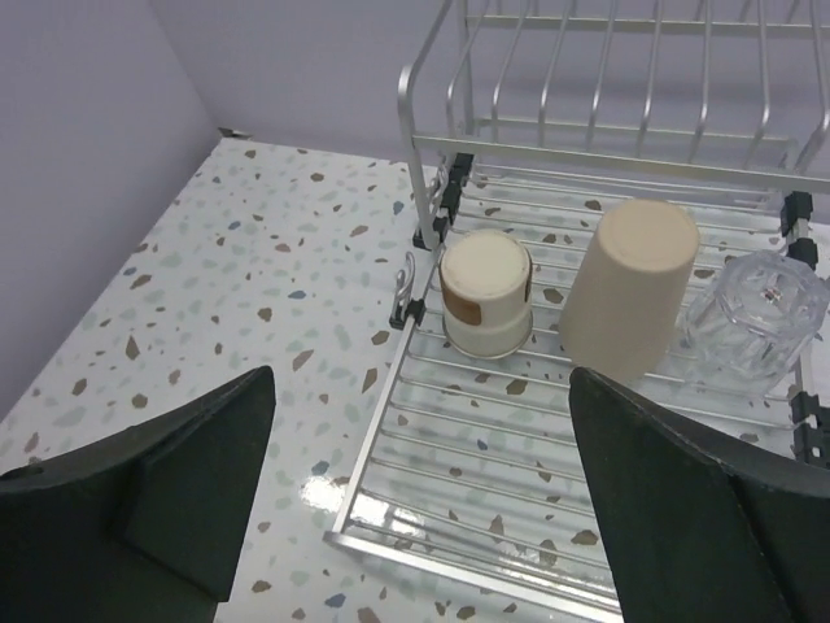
**Guess the length of the small cup at (x=485, y=271). Use meters.**
0.103m

**Not the pixel distance, the real one: how far is the taller beige cup at (x=620, y=310) from the small cup at (x=485, y=271) in meters?**
0.095m

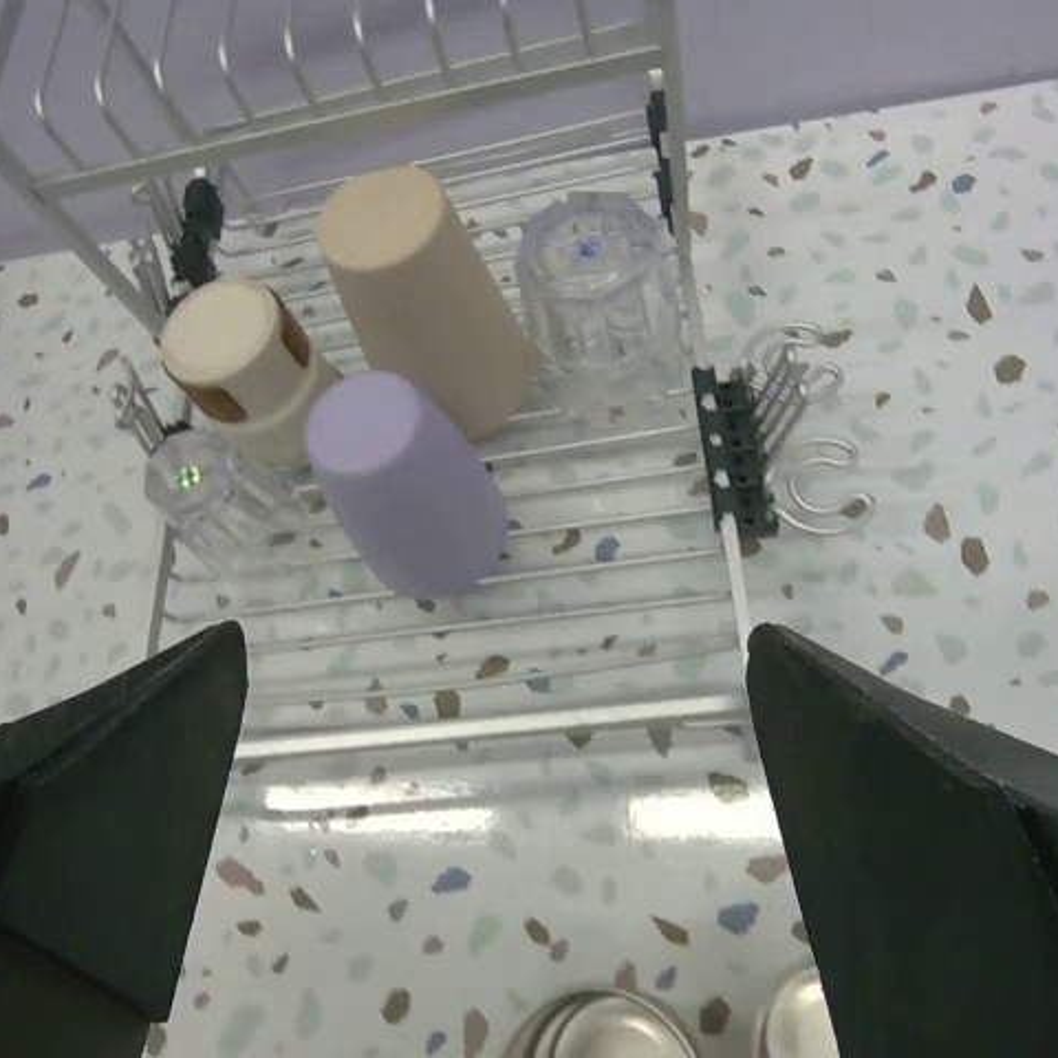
**Guess the length of the beige cup at (x=428, y=309). Use meters.**
0.143m

